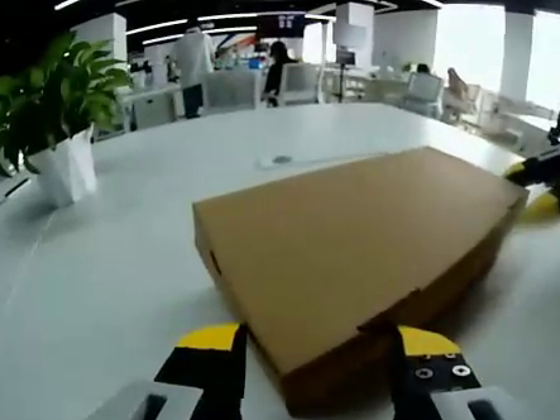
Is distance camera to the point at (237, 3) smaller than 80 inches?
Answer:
no
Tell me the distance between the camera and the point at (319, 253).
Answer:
around 5.6 inches
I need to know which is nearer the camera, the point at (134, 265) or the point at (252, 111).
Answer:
the point at (134, 265)
